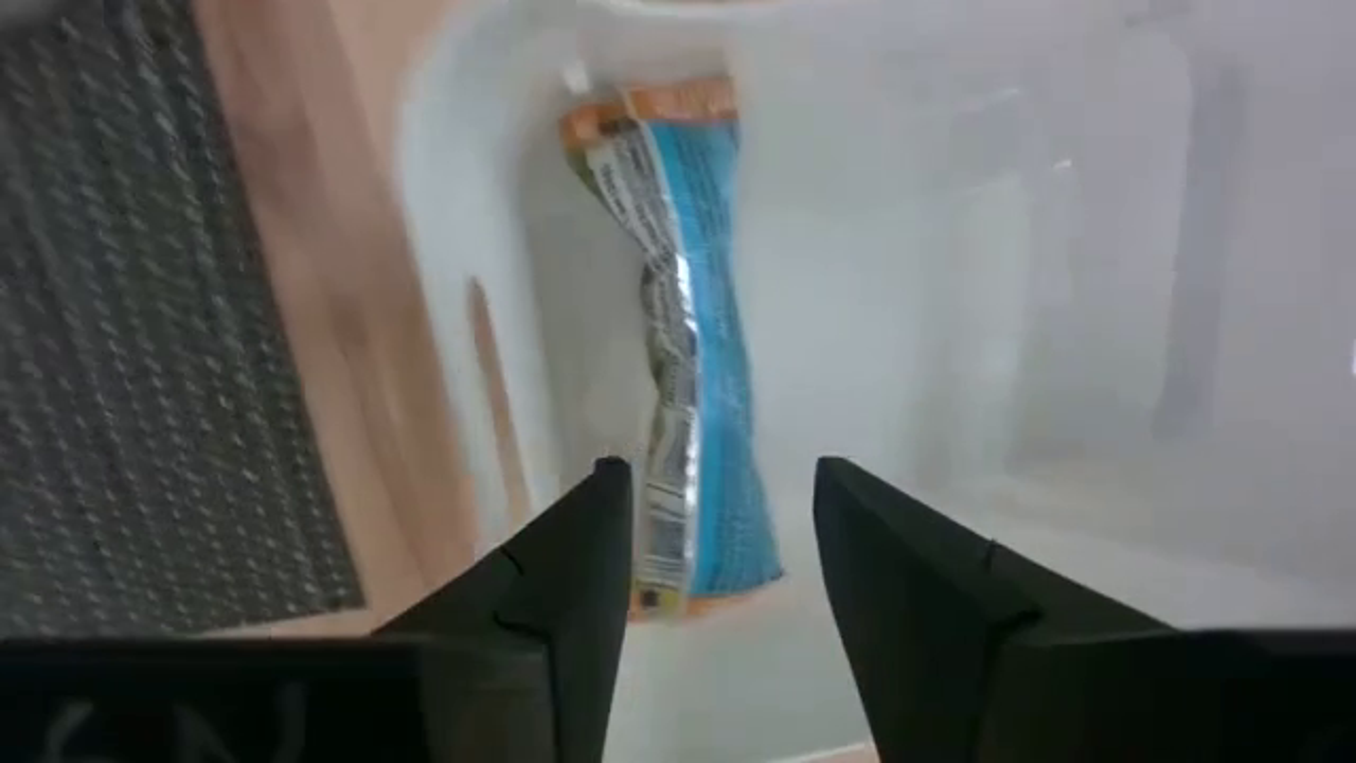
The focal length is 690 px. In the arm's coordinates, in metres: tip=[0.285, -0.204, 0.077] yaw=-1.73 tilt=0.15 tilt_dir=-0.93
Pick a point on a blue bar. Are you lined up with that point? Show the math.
Blue bar: pixel (689, 361)
Spot straight below the gripper: (700, 408)
Gap right in the picture ≈ -0.003 m
Gap up in the picture ≈ 0.010 m
Picture right, in the arm's axes = (cos(yaw), sin(yaw)) = (cos(-1.73), sin(-1.73)) = (-0.159, -0.987)
Picture up, in the arm's axes = (-sin(yaw), cos(yaw)) = (0.987, -0.159)
Move = gap right · picture right + gap up · picture up = -0.003 · (-0.159, -0.987) + 0.010 · (0.987, -0.159) = (0.010, 0.001) m
New position = tip + move = (0.285, -0.204) + (0.010, 0.001) = (0.295, -0.203) m
Length of the move = √(0.010² + 0.001²) = 0.010 m
Lined up (within 0.02 m)? 0.010 < 0.02, so yes
